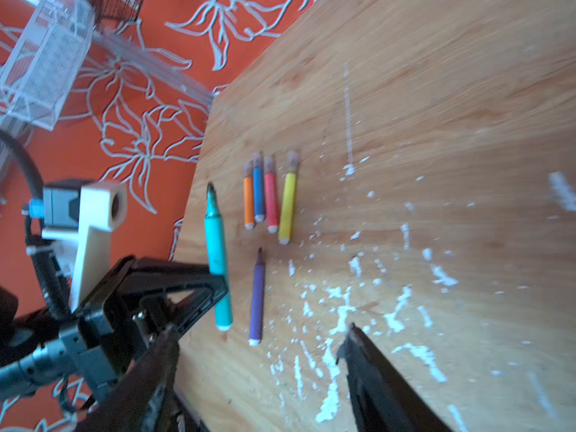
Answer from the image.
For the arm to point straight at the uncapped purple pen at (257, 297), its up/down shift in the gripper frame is 0.202 m down.
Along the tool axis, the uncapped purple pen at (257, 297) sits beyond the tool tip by 0.205 m.
